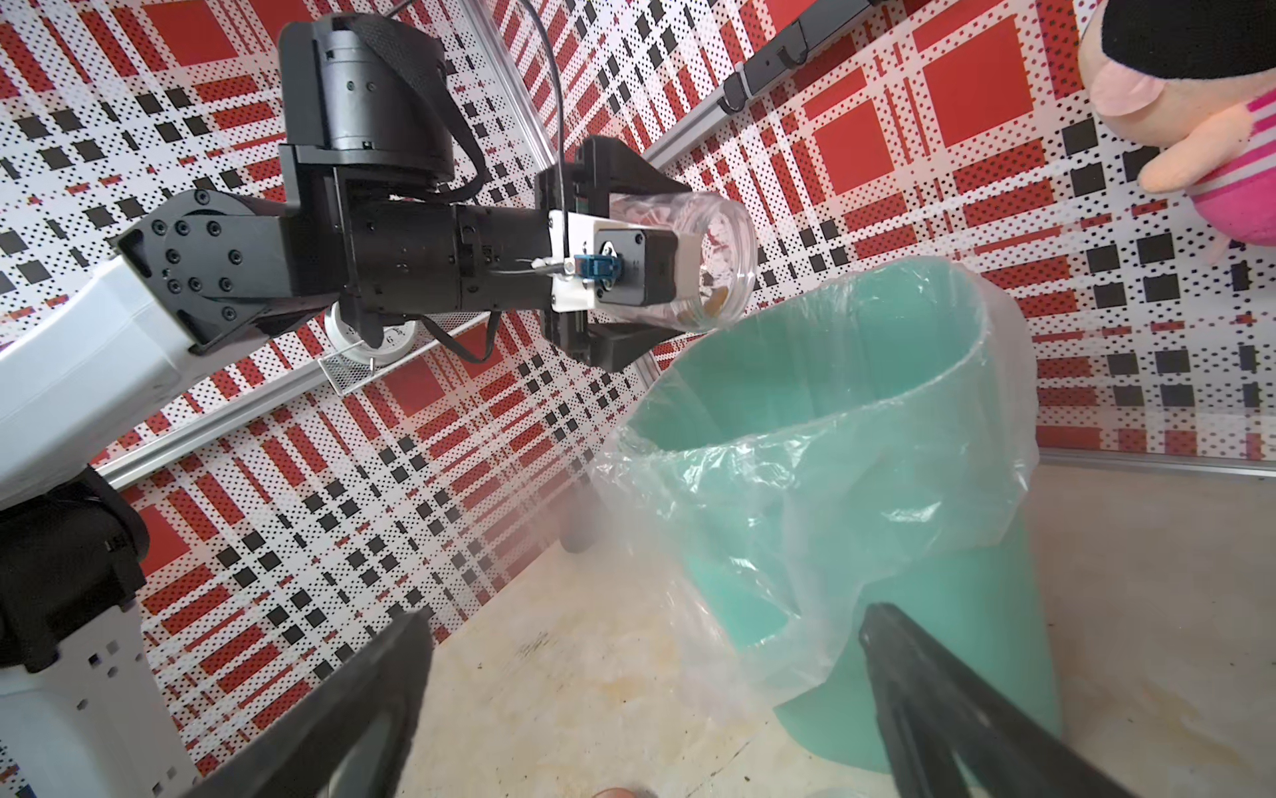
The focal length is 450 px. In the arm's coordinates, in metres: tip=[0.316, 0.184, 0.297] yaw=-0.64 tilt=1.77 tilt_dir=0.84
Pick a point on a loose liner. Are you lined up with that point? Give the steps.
Loose liner: pixel (726, 497)
Where the gripper would land if lowered vertically: below the image
Gap right in the image ≈ 0.026 m
Gap up in the image ≈ 0.106 m
Image right, in the arm's axes = (cos(yaw), sin(yaw)) = (cos(-0.64), sin(-0.64)) = (0.802, -0.597)
Image up, in the arm's axes = (-sin(yaw), cos(yaw)) = (0.597, 0.802)
Move = gap right * image right + gap up * image up = 0.026 * (0.802, -0.597) + 0.106 * (0.597, 0.802) = (0.084, 0.069) m
Target = tip + move = (0.316, 0.184) + (0.084, 0.069) = (0.400, 0.253) m
Distance to move = sqrt(0.084^2 + 0.069^2) = 0.109 m
Lined up (within 0.02 m)? 0.109 >= 0.02, so no
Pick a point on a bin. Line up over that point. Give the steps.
Bin: pixel (898, 330)
Where the gripper would land if lowered vertically: below the image
Gap right in the image ≈ 0.182 m
Gap up in the image ≈ 0.245 m
Image right, in the arm's axes = (cos(yaw), sin(yaw)) = (cos(-0.64), sin(-0.64)) = (0.802, -0.597)
Image up, in the arm's axes = (-sin(yaw), cos(yaw)) = (0.597, 0.802)
Move = gap right * image right + gap up * image up = 0.182 * (0.802, -0.597) + 0.245 * (0.597, 0.802) = (0.292, 0.088) m
Target = tip + move = (0.316, 0.184) + (0.292, 0.088) = (0.608, 0.272) m
Distance to move = sqrt(0.292^2 + 0.088^2) = 0.305 m
Lined up already (within 0.02 m)? 0.305 >= 0.02, so no
